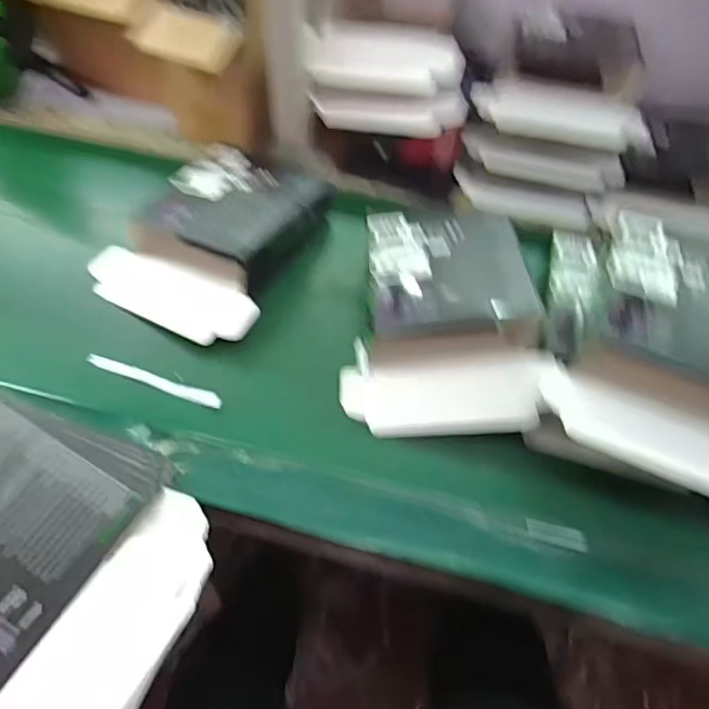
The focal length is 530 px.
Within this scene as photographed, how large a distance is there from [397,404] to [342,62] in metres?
0.46

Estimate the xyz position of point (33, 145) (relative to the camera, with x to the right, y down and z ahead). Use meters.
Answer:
(-0.559, -0.365, 0.924)

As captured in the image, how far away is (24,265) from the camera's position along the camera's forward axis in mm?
990

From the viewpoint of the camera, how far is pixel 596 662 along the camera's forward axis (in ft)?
3.60

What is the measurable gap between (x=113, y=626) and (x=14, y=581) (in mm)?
76

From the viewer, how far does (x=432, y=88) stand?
645 millimetres

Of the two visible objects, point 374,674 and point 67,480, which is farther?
point 374,674

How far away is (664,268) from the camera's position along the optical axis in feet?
1.62

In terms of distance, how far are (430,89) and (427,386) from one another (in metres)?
0.38

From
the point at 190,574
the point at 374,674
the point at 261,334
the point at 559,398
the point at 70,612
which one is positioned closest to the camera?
the point at 70,612

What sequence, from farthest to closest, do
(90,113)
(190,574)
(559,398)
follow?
(90,113) → (559,398) → (190,574)

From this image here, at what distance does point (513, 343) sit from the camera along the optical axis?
0.52 metres

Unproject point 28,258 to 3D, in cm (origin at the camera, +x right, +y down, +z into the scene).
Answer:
(-61.0, -17.9, 99.0)

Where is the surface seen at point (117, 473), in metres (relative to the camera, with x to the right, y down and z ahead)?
(-0.189, 0.094, 0.422)

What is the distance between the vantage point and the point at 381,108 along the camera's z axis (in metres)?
0.68

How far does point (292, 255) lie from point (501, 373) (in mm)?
274

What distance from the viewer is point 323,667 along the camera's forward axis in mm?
1044

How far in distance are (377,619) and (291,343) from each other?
0.78 metres

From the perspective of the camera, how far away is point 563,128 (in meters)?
0.66

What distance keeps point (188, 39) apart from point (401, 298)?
421 millimetres

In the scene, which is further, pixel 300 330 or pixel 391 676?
pixel 391 676

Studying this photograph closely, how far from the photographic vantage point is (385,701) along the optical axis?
102.3cm

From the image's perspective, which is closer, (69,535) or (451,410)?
(69,535)
